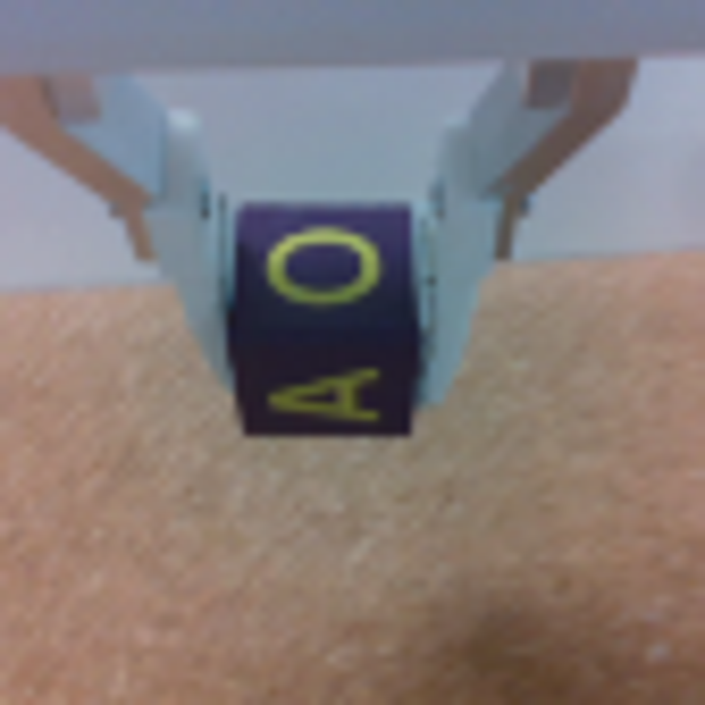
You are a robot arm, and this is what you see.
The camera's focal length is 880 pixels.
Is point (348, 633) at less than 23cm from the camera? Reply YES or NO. NO
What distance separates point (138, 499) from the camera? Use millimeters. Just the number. 326
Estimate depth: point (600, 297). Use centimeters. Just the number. 40.5
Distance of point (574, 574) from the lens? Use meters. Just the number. 0.299
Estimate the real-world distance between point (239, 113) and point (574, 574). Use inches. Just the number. 9.9
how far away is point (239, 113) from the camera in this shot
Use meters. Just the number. 0.408
